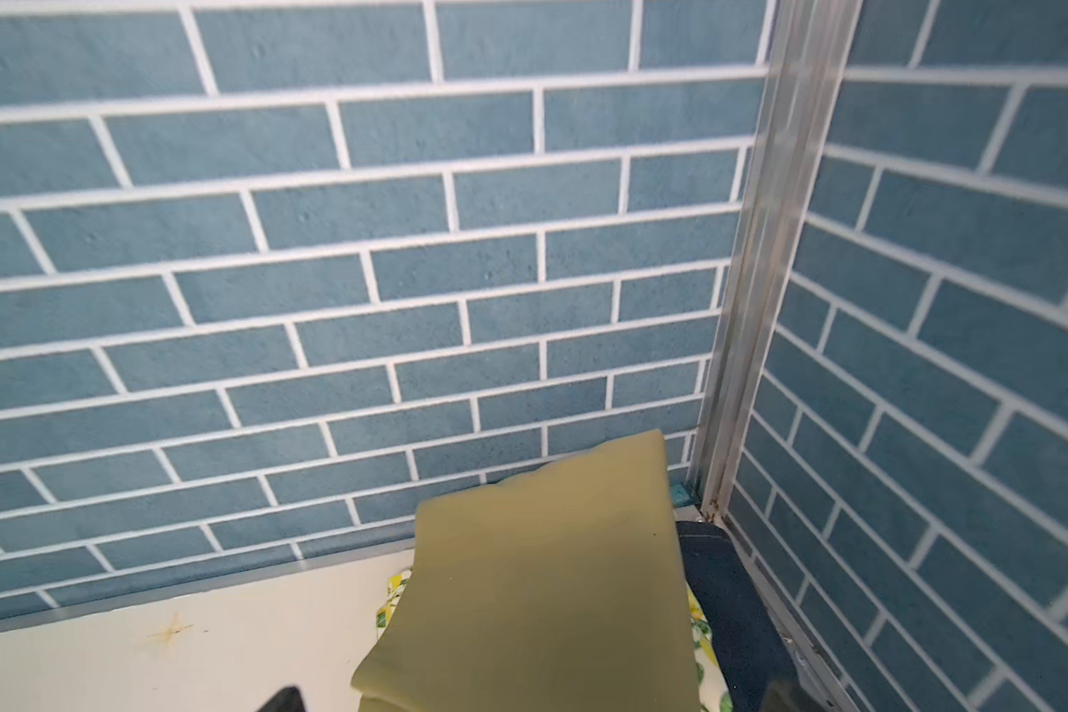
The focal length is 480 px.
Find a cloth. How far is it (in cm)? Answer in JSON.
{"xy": [527, 688], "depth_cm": 26.5}
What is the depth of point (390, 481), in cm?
44.6
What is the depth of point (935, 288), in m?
0.273
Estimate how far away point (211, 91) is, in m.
0.266
